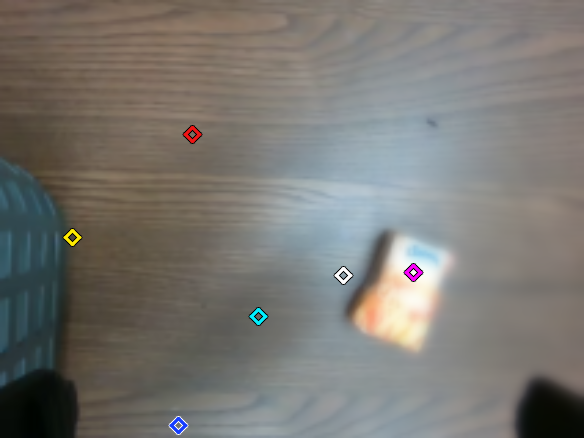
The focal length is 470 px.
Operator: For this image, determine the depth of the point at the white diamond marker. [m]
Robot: 0.35 m.
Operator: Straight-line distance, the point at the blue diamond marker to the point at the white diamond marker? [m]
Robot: 0.17 m.
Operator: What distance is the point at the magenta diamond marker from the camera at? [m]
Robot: 0.32 m.
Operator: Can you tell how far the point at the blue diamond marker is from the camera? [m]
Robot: 0.35 m.
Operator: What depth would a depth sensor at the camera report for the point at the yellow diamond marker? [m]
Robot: 0.34 m.
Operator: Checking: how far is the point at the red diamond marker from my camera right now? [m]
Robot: 0.35 m.
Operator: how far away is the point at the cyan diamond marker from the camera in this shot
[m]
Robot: 0.35 m.
